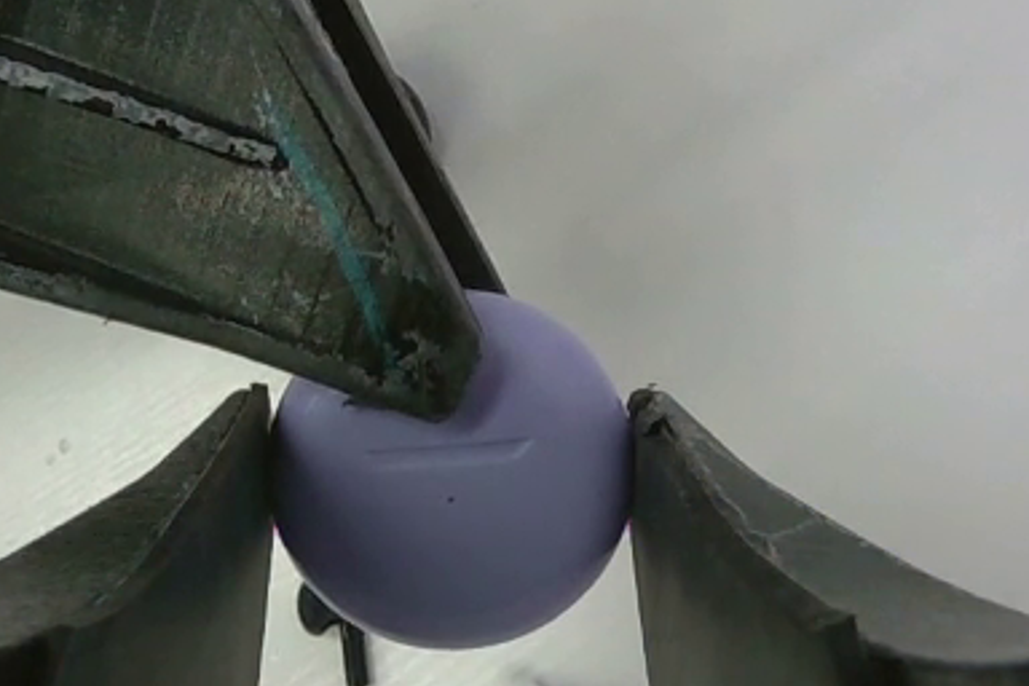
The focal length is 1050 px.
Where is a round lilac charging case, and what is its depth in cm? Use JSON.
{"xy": [451, 510], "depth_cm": 12.9}
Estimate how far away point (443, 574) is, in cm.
12.9
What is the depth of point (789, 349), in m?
0.29
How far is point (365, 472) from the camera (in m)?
0.13
